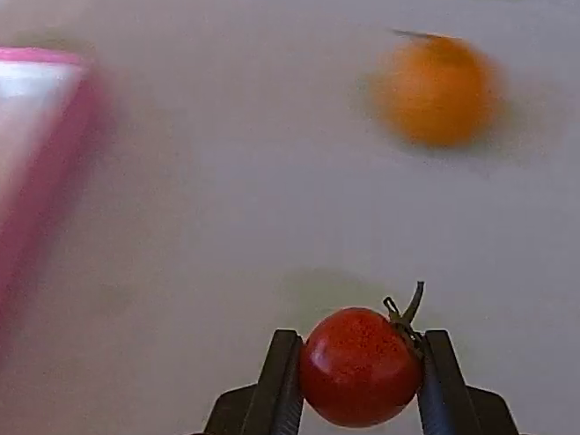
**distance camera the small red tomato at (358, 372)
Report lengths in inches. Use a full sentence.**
In camera coordinates, the small red tomato at (358, 372) has a depth of 4.0 inches.

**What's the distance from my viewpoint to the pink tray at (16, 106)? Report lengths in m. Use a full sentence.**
The distance between the lens and the pink tray at (16, 106) is 0.231 meters.

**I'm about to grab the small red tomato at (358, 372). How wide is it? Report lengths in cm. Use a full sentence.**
Width-wise, the small red tomato at (358, 372) comes in at 2.4 centimeters.

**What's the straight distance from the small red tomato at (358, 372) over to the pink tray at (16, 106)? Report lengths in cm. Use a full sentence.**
In the real scene, the small red tomato at (358, 372) and the pink tray at (16, 106) are separated by 23.1 centimeters, point to point.

